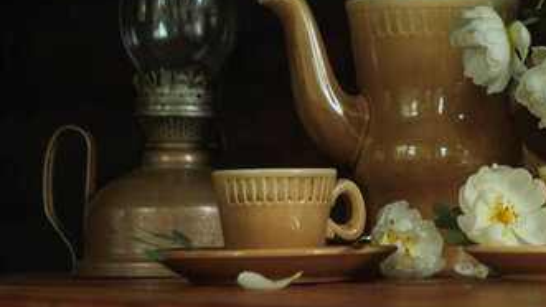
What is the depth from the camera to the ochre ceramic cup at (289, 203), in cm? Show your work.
Edge pixels: (217, 206), (366, 206)
Actual size across the line of sight ≈ 8.6 cm
Apparent size = 366 − 217 = 149 px
Focal length ≈ 2580 px
Depth = focal length × actual size / apparent size = 2580 × 8.6 / 149 = 148.9 cm
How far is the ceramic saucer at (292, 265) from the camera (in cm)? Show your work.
Edge pixels: (161, 263), (385, 259)
Actual size across the line of sight ≈ 12.7 cm
Apparent size = √((385 − 161)² + (263 − 259)²) = 224 px
Depth = focal length × actual size / apparent size = 2580 × 12.7 / 224 = 146.3 cm
